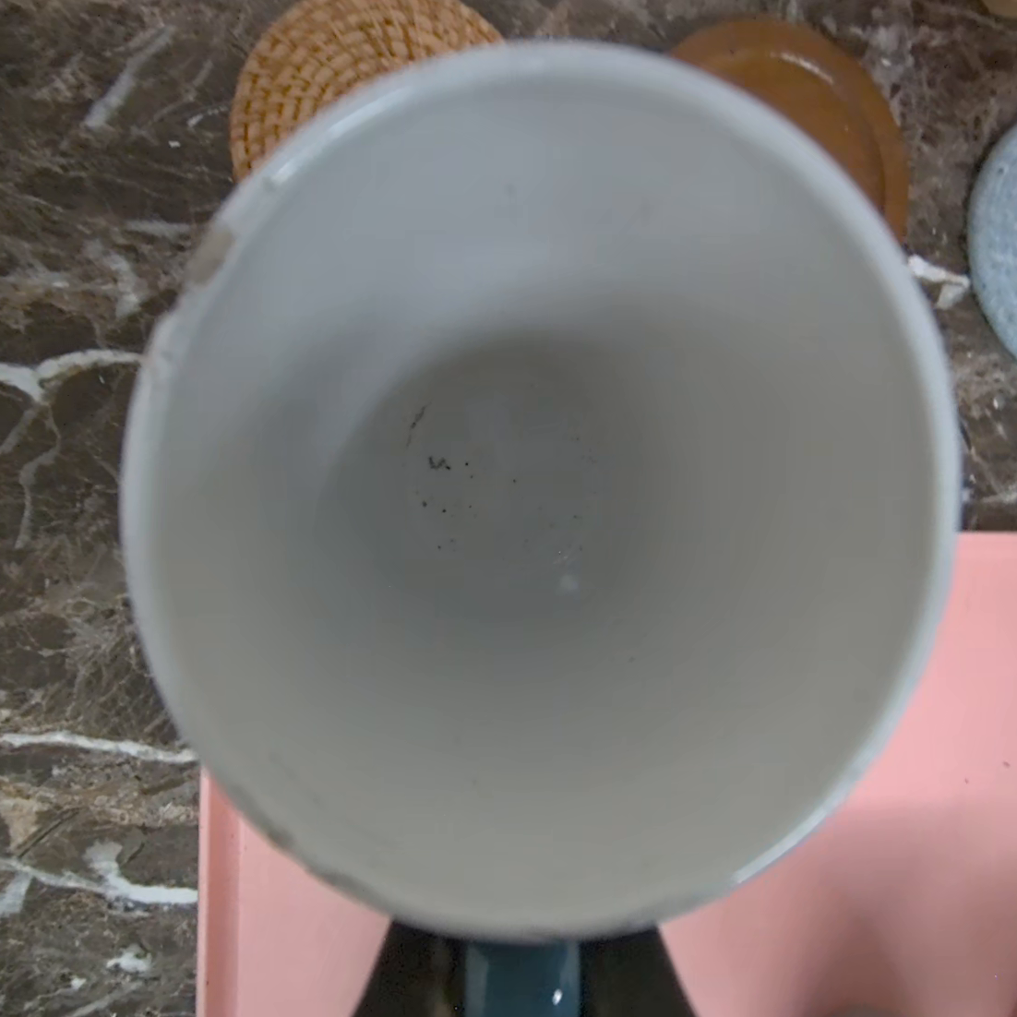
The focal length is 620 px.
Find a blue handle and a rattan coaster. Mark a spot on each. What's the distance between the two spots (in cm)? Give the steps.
Blue handle: pixel (520, 979), depth ~ 6.2 cm
Rattan coaster: pixel (360, 29), depth ~ 21.0 cm
Offset in the image plane ~ 20.0 cm
Depth offset = 21.0 - 6.2 = 14.8 cm
Distance = sqrt(offset in the image plane**2 + depth offset**2) = sqrt(20.0**2 + 14.8**2) = 24.9 cm
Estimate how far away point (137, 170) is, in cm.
20.5
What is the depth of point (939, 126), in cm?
24.3
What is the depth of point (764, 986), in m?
0.225
